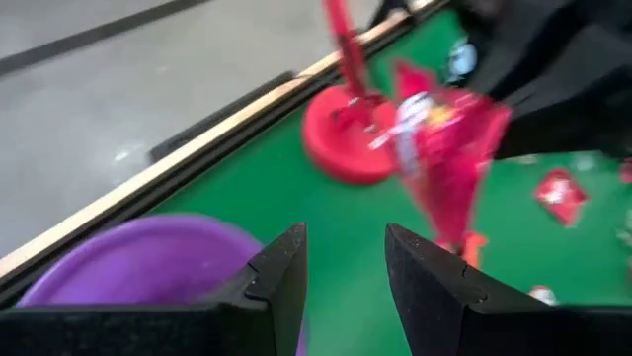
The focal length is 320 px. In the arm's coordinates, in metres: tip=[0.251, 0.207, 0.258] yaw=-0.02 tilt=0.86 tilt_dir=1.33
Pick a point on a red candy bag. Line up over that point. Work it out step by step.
Red candy bag: at (446, 157)
Going straight down, the gripper lands at: (267, 311)
Error right in the picture: about 0.039 m
Error up in the picture: about 0.034 m
Picture right, in the arm's axes = (cos(yaw), sin(yaw)) = (cos(-0.02), sin(-0.02)) = (1.000, -0.020)
Picture up, in the arm's axes = (-sin(yaw), cos(yaw)) = (0.020, 1.000)
Move = error right * picture right + error up * picture up = 0.039 * (1.000, -0.020) + 0.034 * (0.020, 1.000) = (0.040, 0.033) m
Goal = tip + move = (0.251, 0.207) + (0.040, 0.033) = (0.291, 0.240) m
Distance to move = sqrt(0.040^2 + 0.033^2) = 0.052 m
Already lined up (within 0.02 m)? 0.052 >= 0.02, so no
